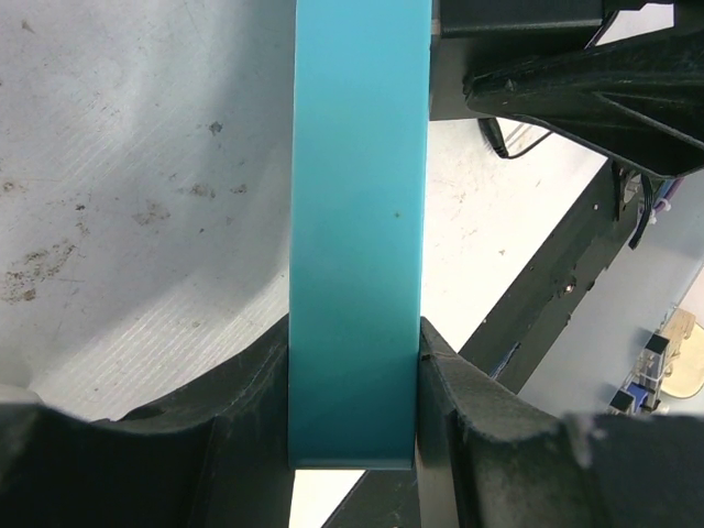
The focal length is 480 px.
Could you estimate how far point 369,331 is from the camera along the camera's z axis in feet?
0.363

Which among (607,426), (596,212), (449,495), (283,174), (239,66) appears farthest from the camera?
(596,212)

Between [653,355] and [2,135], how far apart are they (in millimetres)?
897

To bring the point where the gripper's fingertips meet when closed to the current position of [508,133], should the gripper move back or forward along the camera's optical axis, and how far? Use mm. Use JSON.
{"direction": "forward", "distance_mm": 111}

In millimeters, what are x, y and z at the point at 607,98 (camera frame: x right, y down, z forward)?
(76, -49, 138)

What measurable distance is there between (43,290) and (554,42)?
6.27 inches

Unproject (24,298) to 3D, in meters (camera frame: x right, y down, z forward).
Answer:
(-0.090, 0.010, 0.134)

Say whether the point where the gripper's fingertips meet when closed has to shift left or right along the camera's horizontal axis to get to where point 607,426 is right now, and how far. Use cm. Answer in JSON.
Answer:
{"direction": "right", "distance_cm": 1.6}

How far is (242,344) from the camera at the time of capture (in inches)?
7.54

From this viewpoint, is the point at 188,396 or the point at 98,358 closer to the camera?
the point at 188,396

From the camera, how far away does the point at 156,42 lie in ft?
0.433

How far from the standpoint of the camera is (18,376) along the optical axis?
0.140m

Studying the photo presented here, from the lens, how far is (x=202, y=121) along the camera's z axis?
0.488 ft

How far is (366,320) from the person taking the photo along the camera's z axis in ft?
0.363

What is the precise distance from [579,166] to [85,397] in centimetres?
33.0

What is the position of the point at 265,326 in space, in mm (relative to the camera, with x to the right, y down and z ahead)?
(-35, 25, 196)

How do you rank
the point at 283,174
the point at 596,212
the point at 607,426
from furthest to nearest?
the point at 596,212
the point at 283,174
the point at 607,426

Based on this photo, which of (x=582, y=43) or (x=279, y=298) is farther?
(x=279, y=298)

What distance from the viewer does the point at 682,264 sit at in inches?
27.98

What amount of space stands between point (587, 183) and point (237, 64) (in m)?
0.303

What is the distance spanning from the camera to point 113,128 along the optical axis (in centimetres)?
13.3

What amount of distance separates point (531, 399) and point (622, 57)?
39.7 cm

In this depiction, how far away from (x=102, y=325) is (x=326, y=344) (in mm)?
82

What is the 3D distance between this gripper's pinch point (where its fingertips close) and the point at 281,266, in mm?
54

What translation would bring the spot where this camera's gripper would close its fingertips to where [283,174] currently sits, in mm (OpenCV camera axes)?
(-27, -51, 25)

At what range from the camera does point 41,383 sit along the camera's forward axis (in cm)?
14.5

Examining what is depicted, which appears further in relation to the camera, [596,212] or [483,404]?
[596,212]
